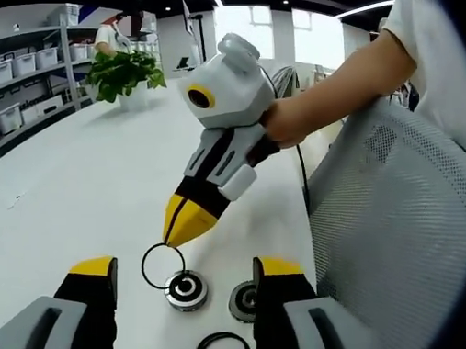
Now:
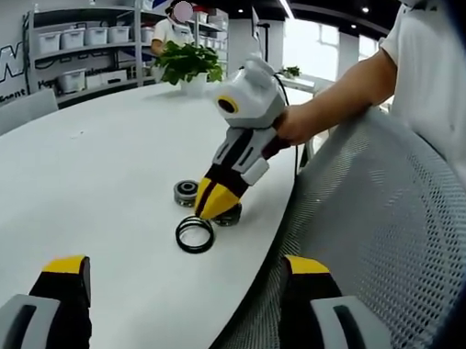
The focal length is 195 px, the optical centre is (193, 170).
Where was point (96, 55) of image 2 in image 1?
[29, 85]
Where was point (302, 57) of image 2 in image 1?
hidden
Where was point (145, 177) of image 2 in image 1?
hidden
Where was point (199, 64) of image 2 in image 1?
[137, 72]
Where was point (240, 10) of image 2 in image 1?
[167, 8]
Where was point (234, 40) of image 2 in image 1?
[166, 40]
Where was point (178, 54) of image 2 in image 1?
[111, 66]
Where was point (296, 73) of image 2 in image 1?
hidden
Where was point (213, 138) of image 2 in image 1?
[180, 169]
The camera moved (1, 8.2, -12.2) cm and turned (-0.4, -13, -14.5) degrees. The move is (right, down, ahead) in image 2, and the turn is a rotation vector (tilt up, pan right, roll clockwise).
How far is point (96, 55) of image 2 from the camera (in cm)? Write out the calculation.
In image 1: (29, 85)
Lens distortion: too large to triangulate
Depth ~ 221.0 cm
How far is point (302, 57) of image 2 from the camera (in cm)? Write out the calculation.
In image 1: hidden, so can't triangulate
Depth ~ 399.1 cm
